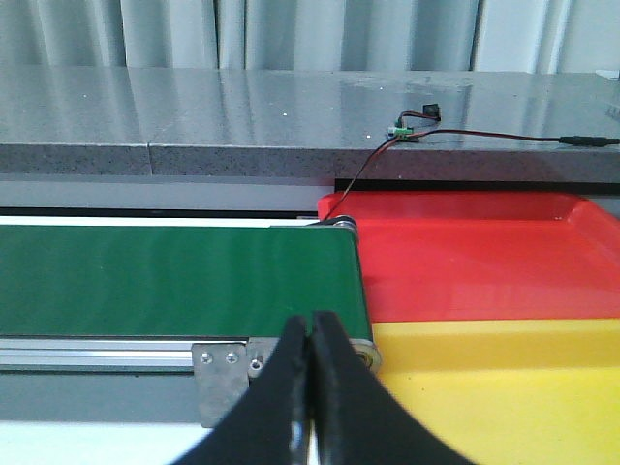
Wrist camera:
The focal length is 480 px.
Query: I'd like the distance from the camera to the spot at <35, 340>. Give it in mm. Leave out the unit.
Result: 294
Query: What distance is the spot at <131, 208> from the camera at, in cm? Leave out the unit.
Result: 61.4
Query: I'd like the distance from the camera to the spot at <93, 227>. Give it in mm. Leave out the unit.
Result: 425
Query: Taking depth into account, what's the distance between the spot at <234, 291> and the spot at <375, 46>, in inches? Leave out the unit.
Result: 37.1
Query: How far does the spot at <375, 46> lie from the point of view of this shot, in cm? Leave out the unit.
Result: 113.1
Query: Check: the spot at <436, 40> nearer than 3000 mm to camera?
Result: Yes
